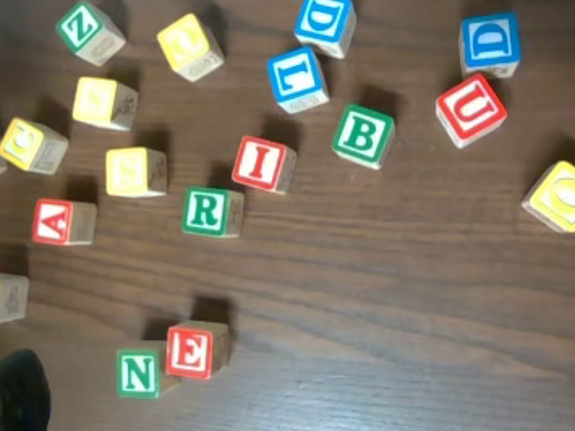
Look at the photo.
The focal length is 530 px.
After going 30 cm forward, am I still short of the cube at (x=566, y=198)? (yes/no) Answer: no
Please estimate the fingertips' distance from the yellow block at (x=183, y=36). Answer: 30.0 cm
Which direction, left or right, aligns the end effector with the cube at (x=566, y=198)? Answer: right
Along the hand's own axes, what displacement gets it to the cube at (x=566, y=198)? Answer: 14.5 cm right / 5.3 cm down / 18.9 cm forward
